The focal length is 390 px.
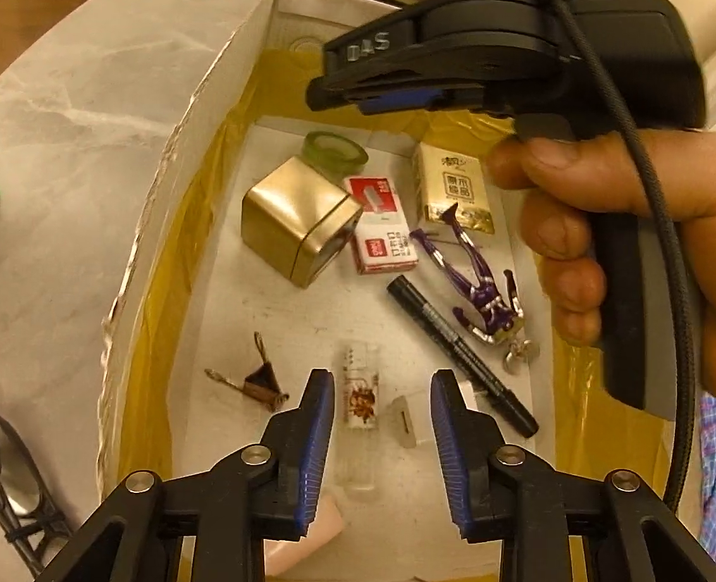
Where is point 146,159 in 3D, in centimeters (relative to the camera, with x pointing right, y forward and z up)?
(-15.4, 24.2, 9.3)

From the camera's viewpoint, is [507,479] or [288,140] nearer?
[507,479]

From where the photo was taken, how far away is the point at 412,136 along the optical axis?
11.18 inches

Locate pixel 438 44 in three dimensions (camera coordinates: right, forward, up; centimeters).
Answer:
(2.0, 8.4, 6.3)

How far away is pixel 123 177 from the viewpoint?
0.757 ft

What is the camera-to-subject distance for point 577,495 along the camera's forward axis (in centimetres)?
6.7

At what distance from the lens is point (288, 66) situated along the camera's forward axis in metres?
0.23

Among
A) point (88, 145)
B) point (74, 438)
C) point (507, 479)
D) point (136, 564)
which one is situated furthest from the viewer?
point (88, 145)

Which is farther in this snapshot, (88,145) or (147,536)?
(88,145)

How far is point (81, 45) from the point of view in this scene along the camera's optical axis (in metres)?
0.27

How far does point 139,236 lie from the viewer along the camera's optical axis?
0.09 meters

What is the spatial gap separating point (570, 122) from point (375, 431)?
0.18 metres

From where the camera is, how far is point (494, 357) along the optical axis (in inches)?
9.89

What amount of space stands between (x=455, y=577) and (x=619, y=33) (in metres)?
0.26

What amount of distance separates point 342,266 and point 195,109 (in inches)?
5.85

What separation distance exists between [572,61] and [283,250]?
0.555 ft

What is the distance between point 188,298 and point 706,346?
206 millimetres

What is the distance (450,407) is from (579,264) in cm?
5.8

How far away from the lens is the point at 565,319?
0.12 metres

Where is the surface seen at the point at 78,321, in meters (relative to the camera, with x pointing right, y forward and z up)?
(-0.163, 0.185, -0.019)

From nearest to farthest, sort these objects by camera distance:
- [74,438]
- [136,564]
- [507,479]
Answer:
[136,564], [507,479], [74,438]

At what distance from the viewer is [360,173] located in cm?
28.3

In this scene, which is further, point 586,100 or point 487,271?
point 487,271
